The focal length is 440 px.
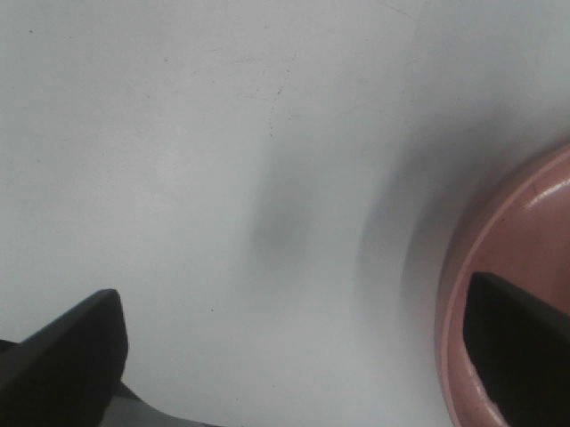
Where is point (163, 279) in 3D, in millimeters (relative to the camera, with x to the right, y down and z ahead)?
(-64, 43, 236)

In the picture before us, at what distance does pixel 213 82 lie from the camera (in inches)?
8.77

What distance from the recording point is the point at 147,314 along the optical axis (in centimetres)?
23.8

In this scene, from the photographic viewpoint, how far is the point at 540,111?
9.15 inches

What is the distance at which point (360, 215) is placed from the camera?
23.6cm

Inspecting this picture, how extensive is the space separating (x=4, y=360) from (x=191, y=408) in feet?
0.625

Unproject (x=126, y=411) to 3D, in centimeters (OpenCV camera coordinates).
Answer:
(-8.7, 11.6, 24.4)

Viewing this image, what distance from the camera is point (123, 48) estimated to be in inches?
8.61

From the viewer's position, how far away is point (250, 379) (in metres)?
0.246

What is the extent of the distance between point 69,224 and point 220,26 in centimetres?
12.6

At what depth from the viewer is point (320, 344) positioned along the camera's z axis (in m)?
0.245

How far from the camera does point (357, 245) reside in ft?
0.780

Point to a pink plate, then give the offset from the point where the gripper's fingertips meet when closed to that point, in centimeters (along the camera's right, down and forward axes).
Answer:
(500, 249), offset (11.4, -0.4, 11.9)

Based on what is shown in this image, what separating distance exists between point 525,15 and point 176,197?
19.9 centimetres

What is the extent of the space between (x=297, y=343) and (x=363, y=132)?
11.9cm
